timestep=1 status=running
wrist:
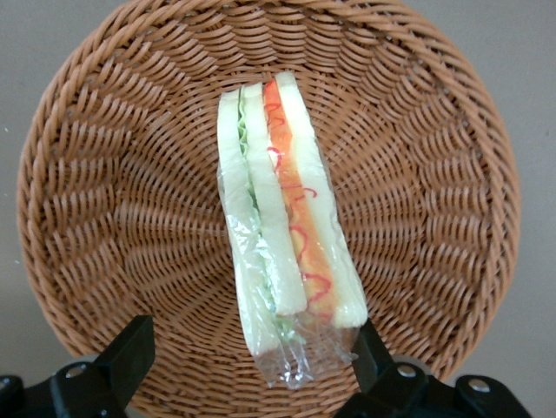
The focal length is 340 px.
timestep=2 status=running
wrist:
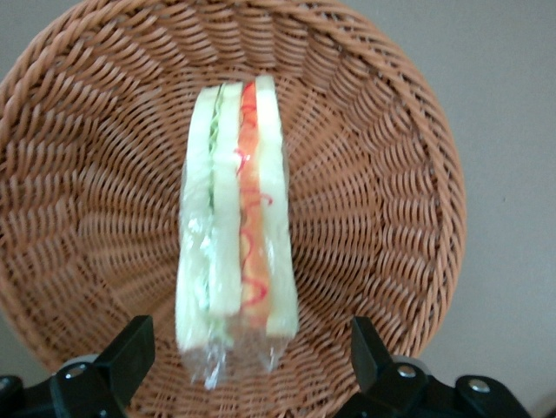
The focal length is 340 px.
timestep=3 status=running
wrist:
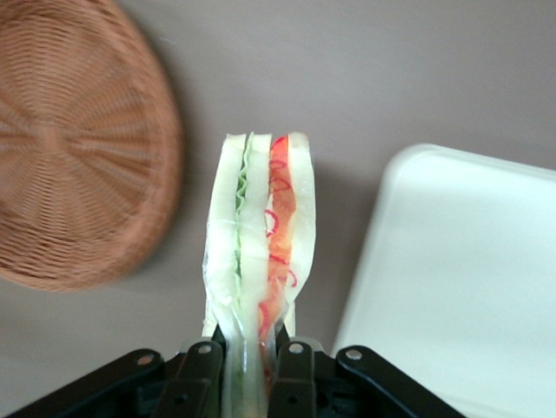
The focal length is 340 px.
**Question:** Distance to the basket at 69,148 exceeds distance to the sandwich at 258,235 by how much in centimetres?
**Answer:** Around 21.0 centimetres

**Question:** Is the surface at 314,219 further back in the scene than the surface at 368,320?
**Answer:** No

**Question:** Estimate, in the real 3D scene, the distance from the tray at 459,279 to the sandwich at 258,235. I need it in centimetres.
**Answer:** Around 27.1 centimetres

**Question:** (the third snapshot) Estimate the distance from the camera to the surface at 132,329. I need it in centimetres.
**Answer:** Around 40.0 centimetres

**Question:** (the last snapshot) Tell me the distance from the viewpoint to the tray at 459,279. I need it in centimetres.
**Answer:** Around 32.5 centimetres

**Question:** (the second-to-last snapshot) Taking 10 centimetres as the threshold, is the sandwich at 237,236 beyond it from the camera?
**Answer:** Yes

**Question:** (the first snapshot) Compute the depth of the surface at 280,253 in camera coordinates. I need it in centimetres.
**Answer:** Around 14.3 centimetres

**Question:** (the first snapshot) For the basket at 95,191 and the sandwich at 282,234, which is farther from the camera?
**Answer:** The basket

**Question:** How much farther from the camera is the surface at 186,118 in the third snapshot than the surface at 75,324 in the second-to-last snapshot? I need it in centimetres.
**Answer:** 8.9 centimetres

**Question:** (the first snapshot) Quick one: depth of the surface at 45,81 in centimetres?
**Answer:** Around 23.1 centimetres

